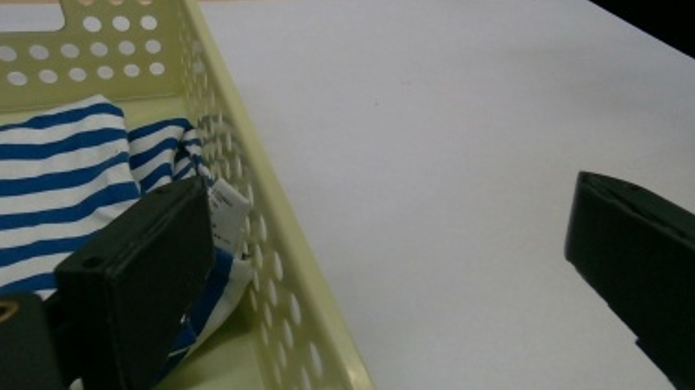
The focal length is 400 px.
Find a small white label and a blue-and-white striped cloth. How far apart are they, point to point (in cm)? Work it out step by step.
Small white label: at (228, 204), depth ≈ 14.2 cm
Blue-and-white striped cloth: at (54, 172), depth ≈ 18.2 cm
Difference in the image plane ≈ 9.3 cm
Depth difference = 18.2 - 14.2 = 4.0 cm
Total distance = sqrt(difference in the image plane^2 + depth difference^2) = sqrt(9.3^2 + 4.0^2) = 10.1 cm
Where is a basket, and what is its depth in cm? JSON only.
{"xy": [130, 52], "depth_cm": 25.1}
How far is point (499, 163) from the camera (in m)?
0.286
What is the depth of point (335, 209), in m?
0.229
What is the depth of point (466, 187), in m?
0.262
